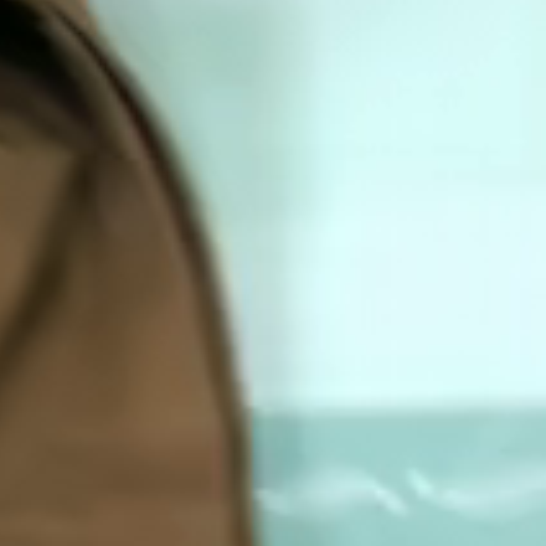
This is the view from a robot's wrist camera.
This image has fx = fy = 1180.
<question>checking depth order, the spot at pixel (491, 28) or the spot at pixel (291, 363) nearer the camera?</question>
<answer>The spot at pixel (491, 28)</answer>
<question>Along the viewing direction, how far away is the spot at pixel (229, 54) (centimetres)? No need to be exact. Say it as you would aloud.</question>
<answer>Twenty-two centimetres</answer>
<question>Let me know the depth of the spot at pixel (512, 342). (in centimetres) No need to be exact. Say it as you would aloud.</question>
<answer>Twenty-three centimetres</answer>
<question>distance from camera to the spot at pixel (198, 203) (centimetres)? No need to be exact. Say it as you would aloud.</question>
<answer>Twenty-three centimetres</answer>
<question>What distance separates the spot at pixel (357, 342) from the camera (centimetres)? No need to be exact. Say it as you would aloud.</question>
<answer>Twenty-three centimetres</answer>
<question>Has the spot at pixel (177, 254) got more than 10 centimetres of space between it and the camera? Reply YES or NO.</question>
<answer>YES</answer>
